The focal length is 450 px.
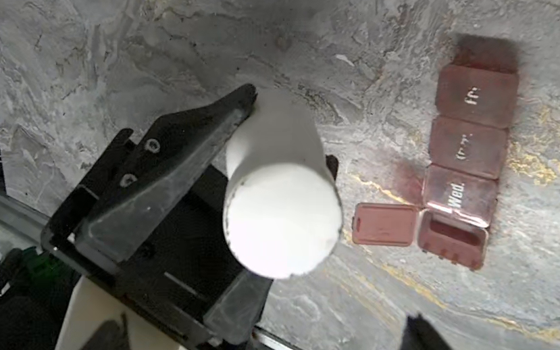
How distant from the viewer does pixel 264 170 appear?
11.6 centimetres

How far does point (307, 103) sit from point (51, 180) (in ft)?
1.30

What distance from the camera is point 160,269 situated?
7.59 inches

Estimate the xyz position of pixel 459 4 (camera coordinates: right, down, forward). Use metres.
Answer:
(0.105, -0.094, 0.257)

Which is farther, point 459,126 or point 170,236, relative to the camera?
point 459,126

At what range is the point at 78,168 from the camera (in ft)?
1.75

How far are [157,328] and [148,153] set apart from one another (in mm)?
70

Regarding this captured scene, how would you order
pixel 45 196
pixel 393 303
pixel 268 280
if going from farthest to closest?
pixel 45 196 → pixel 393 303 → pixel 268 280

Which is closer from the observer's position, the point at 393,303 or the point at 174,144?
the point at 174,144

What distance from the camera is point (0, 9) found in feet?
1.73

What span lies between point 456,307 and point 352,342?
0.10 metres

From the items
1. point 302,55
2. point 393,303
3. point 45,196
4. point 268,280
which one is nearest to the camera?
point 268,280

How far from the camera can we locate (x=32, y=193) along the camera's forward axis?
612 mm

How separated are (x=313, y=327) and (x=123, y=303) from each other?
0.768 feet

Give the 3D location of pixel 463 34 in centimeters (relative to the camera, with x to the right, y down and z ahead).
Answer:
(10.8, -7.9, 26.2)

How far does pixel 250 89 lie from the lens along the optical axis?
0.521 ft

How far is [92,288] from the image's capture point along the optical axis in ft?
0.65

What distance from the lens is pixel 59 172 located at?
559mm

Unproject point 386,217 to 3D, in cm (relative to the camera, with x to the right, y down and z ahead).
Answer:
(6.7, 2.3, 29.9)

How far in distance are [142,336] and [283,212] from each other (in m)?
0.11

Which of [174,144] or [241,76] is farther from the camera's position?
[241,76]

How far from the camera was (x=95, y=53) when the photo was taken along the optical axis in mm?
451

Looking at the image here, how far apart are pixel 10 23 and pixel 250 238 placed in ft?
1.79
